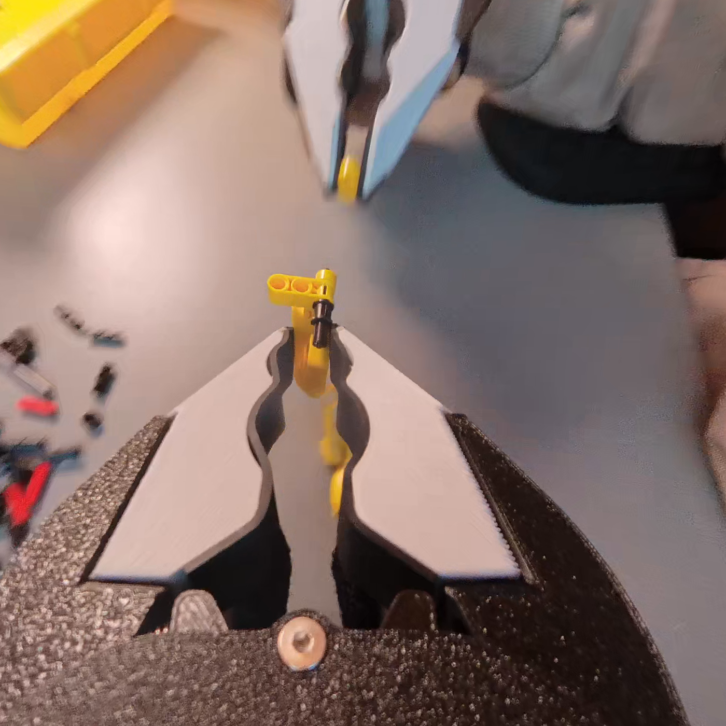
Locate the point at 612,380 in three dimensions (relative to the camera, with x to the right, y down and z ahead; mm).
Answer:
(133, 11, 247)

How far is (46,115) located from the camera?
0.242m

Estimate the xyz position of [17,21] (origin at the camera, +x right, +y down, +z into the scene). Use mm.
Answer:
(-258, -252, 291)

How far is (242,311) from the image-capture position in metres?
0.219

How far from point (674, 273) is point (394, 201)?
0.188 m

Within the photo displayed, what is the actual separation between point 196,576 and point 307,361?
90 mm

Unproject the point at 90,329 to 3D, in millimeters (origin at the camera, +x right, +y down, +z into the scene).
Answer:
(-137, -16, 194)

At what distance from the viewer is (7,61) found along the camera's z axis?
0.648ft

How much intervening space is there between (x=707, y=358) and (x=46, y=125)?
421mm

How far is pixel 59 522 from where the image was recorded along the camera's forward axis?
0.064 meters

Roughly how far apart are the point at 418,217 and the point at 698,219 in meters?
0.222

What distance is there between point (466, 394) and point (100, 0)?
313 mm

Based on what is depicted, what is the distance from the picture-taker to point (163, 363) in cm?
19.4

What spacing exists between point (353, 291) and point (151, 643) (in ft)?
0.683

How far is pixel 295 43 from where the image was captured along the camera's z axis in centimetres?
16.0

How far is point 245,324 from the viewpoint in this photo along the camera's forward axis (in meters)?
0.215

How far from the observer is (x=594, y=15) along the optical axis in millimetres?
274

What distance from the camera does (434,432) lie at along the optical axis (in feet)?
0.307
